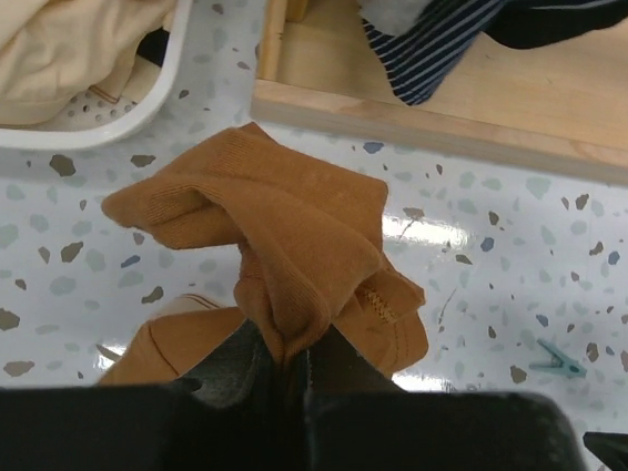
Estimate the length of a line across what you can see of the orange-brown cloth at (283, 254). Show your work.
Physical span ≈ 4.7 cm
Endpoints: (239, 306), (353, 173)
Span in pixels = √((353 − 239)² + (306 − 173)²) = 175 px
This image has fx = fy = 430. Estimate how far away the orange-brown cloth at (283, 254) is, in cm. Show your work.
Distance = focal length × physical span / span in pixels = 430 × 4.7 / 175 = 11.5 cm
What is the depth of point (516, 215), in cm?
42.6
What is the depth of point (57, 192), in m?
0.348
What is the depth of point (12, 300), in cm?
33.6
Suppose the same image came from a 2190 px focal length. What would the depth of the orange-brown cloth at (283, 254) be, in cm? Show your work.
Distance = focal length × physical span / span in pixels = 2190 × 4.7 / 175 = 58.8 cm
